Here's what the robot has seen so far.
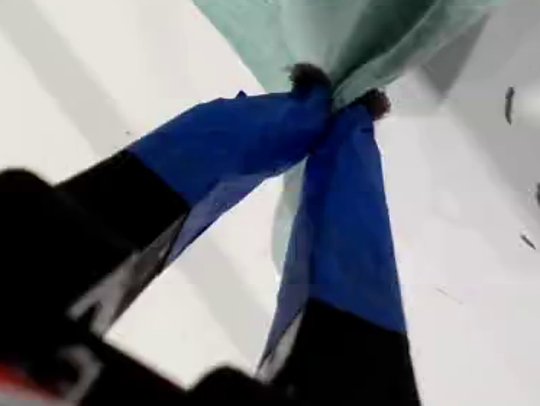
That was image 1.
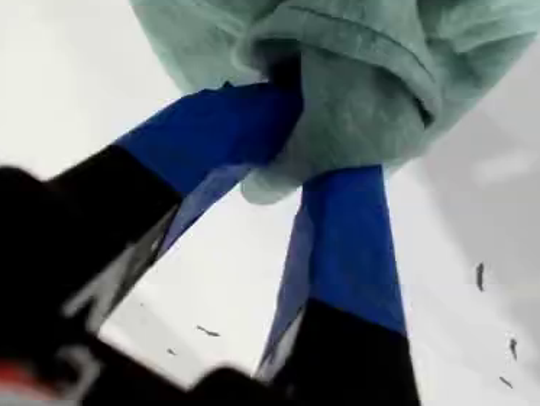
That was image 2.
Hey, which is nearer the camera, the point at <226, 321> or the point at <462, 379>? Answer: The point at <462, 379>
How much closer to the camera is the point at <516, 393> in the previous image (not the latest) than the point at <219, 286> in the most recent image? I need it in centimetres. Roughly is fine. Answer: 5 cm
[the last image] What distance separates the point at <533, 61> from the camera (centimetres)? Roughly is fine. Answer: 17 cm
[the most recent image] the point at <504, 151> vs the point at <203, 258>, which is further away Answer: The point at <203, 258>
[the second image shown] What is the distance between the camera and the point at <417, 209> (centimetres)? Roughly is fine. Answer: 21 cm
